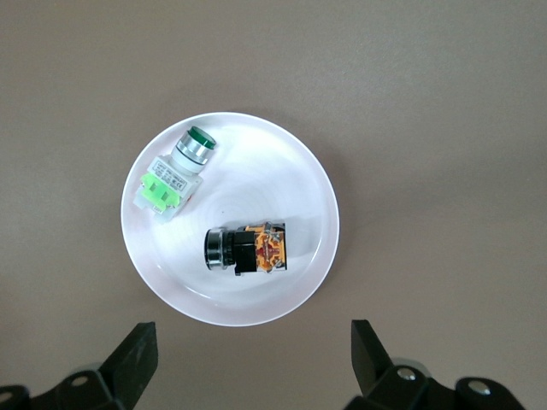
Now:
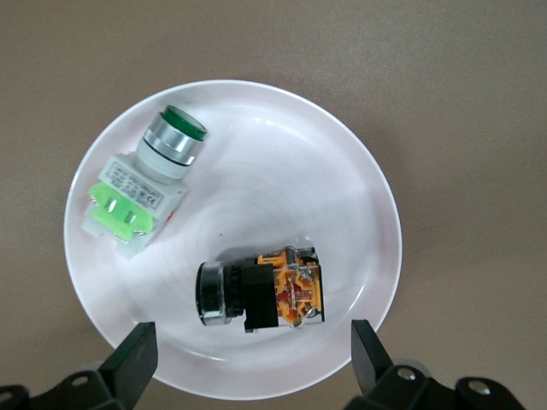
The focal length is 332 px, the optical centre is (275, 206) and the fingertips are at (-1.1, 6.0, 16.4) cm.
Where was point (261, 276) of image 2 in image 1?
[247, 238]
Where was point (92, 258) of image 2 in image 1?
[137, 223]
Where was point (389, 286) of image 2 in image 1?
[332, 249]
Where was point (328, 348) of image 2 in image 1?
[292, 292]
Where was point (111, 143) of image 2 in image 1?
[156, 148]
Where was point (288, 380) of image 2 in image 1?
[263, 312]
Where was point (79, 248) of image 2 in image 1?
[129, 216]
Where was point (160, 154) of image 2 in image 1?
[186, 156]
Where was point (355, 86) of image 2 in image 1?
[313, 117]
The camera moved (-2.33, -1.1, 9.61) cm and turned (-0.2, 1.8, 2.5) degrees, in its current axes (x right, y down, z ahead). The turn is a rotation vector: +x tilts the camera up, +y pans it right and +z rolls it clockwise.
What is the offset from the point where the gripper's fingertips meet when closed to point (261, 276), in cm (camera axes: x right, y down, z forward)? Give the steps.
In image 1: (247, 238)
Lens distortion: small
Corrected for the turn = (247, 238) rotated by (0.2, -1.8, -2.5) degrees = (238, 238)
Parallax in y = 238 - 276 = -38 px
Pixels from centre = 238 - 206 = 32 px
Depth = (focal length * move down - pixels from centre * move ahead) / parallax = (332 * (-1.1) - 32 * 9.61) / (-38) = (-365.2 - 307.52) / (-38) = -672.72 / (-38) = 17.7 cm
Right of the camera = (x - centre x) * depth / focal length = (261 - 275) * 17.7 / 332 = -0.7 cm
Down from the camera = (y - centre y) * depth / focal length = (276 - 206) * 17.7 / 332 = 3.7 cm
From the fingertips = (right, down, depth) - fingertips = (-0.7, 3.7, 17.7) - (-1.1, 6.0, 16.4) = (0.4, -2.3, 1.3) cm
Between the fingers? no
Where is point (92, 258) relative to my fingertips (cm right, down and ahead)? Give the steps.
In image 1: (137, 223)
Lens distortion: small
Corrected for the turn = (137, 223) rotated by (0.2, -1.8, -2.5) degrees = (126, 228)
Parallax in x = 126 - 92 = 34 px
Pixels from centre = 126 - 275 = -149 px
Depth = (focal length * move right - pixels from centre * move ahead) / parallax = (332 * (-2.33) - (-149) * 9.61) / 34 = (-773.56 - (-1431.89)) / 34 = 658.33 / 34 = 19.4 cm
Right of the camera = (x - centre x) * depth / focal length = (92 - 275) * 19.4 / 332 = -10.7 cm
Down from the camera = (y - centre y) * depth / focal length = (258 - 206) * 19.4 / 332 = 3.0 cm
From the fingertips = (right, down, depth) - fingertips = (-10.7, 3.0, 19.4) - (-1.1, 6.0, 16.4) = (-9.6, -3.0, 3.0) cm
Between the fingers? no
